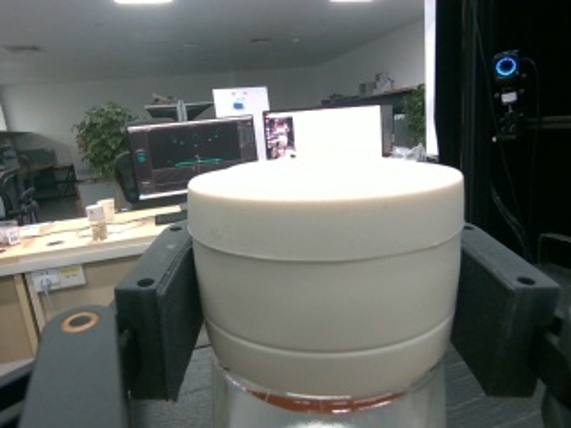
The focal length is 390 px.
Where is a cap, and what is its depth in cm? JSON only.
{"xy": [323, 254], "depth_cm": 6.0}
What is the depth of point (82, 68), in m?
4.013
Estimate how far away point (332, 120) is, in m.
1.944
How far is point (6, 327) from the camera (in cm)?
133.4
